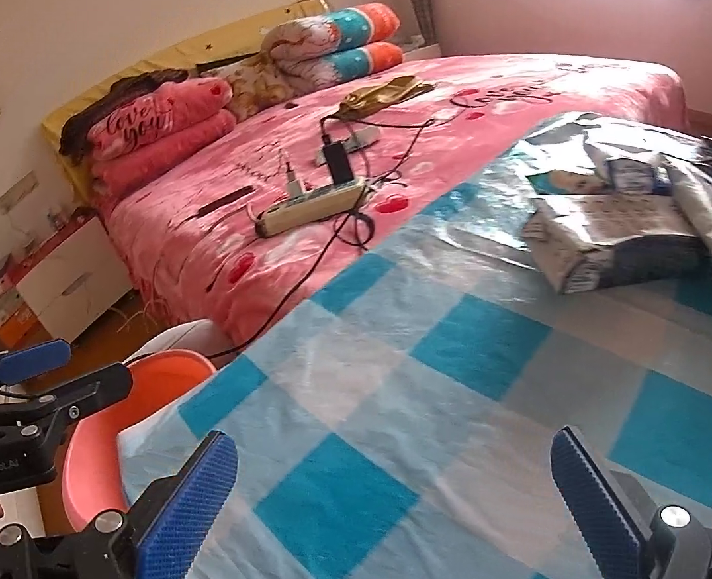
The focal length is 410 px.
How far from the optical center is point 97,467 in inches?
14.11

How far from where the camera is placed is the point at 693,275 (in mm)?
187

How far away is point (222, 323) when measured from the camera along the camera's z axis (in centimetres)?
57.1

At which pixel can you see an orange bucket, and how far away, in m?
(87,467), 0.342 m

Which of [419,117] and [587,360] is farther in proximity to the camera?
[419,117]

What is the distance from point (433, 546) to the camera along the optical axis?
13.1 centimetres

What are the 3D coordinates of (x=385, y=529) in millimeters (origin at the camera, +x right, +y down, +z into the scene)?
(10, 95, 142)

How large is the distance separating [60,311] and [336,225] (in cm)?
162.0

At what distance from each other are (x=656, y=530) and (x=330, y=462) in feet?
0.47

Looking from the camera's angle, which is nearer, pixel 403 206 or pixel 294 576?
pixel 294 576

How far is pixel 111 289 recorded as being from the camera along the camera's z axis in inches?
65.15

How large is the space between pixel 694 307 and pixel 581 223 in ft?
0.28

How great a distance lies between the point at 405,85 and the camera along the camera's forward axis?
117.8 centimetres

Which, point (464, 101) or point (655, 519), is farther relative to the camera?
point (464, 101)

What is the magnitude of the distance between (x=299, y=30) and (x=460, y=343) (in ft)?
6.64

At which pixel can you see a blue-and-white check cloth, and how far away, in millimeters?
(461, 387), 185 millimeters

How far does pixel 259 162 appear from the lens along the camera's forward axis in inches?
42.64

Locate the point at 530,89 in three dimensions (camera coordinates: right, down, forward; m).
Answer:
(0.454, -0.555, 0.938)

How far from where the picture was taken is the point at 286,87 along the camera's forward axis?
6.234ft
